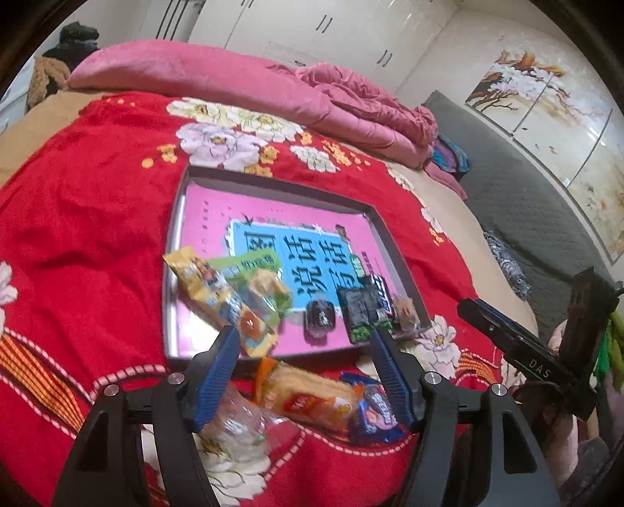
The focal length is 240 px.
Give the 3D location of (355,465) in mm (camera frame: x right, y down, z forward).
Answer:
(45, 183, 163)

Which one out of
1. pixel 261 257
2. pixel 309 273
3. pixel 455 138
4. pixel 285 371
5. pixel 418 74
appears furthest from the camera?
pixel 418 74

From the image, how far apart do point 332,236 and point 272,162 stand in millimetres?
166

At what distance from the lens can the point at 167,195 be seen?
24.0 centimetres

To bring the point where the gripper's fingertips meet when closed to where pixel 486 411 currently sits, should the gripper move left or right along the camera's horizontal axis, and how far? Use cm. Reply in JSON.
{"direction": "right", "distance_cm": 6.2}

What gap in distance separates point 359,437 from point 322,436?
0.033 metres

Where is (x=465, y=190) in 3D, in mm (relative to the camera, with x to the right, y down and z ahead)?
(1111, -539, 1370)

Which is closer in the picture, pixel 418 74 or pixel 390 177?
pixel 390 177

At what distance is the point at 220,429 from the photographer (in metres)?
0.122

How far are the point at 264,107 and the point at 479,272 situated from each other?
2.575ft

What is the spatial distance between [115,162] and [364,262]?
0.383 m

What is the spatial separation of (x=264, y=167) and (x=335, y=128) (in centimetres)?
40.7

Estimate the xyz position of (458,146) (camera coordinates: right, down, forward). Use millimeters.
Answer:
(1154, -924, 1408)

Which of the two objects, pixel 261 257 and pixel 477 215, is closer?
pixel 261 257

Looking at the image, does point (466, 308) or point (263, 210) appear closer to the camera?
point (466, 308)

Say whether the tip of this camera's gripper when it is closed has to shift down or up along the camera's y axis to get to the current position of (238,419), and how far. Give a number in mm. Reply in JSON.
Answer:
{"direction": "down", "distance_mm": 66}

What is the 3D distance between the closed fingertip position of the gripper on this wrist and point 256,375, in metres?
0.067

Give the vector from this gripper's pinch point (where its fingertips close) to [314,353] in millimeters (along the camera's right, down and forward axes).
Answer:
(6, 35, 57)

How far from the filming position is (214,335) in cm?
18.6

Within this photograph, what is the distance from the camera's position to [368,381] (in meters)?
0.216

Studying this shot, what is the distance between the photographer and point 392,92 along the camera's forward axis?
221.3 cm

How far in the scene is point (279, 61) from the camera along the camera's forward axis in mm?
1728

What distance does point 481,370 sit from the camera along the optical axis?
0.310 m

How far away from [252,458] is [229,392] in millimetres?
60

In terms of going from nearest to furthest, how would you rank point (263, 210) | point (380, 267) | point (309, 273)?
point (309, 273) → point (263, 210) → point (380, 267)

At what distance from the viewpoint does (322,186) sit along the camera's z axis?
403mm

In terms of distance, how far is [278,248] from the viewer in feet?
0.914
